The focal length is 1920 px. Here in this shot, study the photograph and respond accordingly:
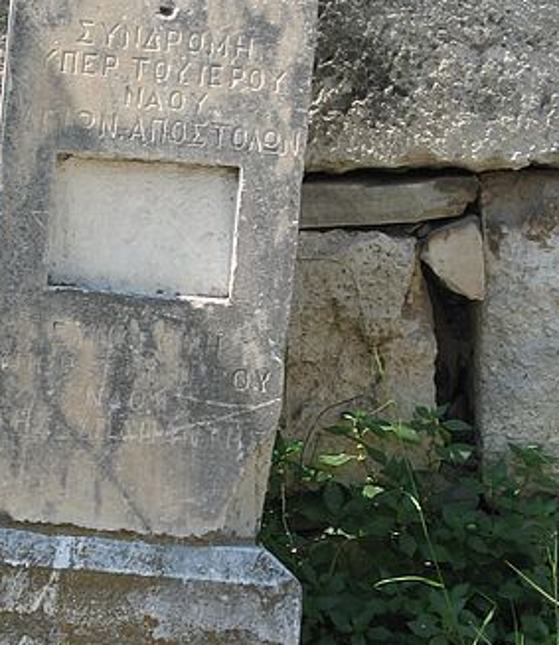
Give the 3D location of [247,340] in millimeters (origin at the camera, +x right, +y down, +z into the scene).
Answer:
(-64, 36, 3877)

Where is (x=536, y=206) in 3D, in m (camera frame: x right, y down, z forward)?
(0.60, -0.27, 4.47)

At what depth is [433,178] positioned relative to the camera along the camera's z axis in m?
4.43

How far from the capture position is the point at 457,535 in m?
4.23

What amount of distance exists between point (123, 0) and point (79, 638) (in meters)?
1.28

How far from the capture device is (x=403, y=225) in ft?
14.6

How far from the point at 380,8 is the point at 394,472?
3.42ft

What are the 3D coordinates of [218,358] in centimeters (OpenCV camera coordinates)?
(-12, 7, 387)

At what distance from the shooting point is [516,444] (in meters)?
4.45

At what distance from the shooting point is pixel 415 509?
167 inches

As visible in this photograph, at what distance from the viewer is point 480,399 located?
449 cm

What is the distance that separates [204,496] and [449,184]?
1.03 meters

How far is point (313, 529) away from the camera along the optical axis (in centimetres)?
445

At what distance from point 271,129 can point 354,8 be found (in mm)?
582

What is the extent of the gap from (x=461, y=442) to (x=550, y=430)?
0.69 feet

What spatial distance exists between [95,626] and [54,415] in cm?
43

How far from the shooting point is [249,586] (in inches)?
152

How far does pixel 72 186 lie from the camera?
3.86 m
